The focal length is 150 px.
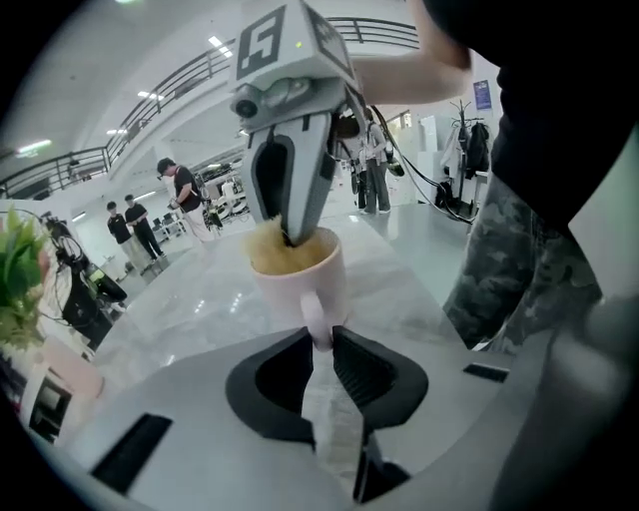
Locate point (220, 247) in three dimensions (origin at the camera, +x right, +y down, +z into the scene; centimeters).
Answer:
(-32.0, -2.1, 42.9)

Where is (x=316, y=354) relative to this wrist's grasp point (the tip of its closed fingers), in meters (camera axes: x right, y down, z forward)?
(-0.013, 0.049, 0.026)

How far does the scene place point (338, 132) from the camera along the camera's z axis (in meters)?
0.116

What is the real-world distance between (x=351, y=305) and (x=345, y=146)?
181 mm

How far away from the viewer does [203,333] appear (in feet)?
0.531

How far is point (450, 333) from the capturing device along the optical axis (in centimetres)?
11.6

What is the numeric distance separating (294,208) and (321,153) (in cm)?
4.3

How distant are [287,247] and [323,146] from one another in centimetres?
8.0

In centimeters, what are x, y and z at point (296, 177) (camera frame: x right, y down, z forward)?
(-1.8, -5.5, 10.1)

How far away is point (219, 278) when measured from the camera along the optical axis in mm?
273

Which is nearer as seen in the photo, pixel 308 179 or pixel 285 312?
pixel 308 179

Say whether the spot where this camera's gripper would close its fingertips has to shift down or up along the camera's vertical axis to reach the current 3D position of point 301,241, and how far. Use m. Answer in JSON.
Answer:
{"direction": "up", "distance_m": 0.063}

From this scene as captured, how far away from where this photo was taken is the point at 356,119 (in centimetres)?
10.6

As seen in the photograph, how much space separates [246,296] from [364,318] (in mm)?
176

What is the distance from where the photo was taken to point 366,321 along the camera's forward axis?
154 mm

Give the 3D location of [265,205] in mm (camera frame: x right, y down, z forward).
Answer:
(-49, -42, 124)

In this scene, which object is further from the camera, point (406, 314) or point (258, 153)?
point (406, 314)

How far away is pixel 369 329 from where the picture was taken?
0.145m

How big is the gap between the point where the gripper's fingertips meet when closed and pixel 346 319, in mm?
59

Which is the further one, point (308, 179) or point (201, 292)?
point (201, 292)

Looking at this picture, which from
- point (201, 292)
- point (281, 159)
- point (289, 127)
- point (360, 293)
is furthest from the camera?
point (201, 292)

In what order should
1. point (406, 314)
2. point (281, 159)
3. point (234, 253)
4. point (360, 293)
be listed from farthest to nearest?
point (234, 253) → point (360, 293) → point (406, 314) → point (281, 159)

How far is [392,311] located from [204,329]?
0.819 feet

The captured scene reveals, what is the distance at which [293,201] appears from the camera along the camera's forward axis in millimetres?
105

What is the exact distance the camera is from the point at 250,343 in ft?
0.486

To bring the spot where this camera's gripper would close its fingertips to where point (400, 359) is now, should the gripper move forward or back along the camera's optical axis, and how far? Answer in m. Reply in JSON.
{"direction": "back", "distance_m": 0.053}

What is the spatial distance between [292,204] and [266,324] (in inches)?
5.76
